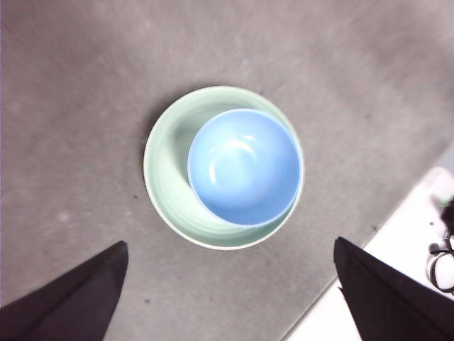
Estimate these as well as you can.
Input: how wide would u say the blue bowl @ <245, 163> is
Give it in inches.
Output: 5.3 in
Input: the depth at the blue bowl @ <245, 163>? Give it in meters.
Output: 0.418 m
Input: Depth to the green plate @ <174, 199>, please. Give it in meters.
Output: 0.391 m
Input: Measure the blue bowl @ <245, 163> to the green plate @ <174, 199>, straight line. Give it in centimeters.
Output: 10.2 cm
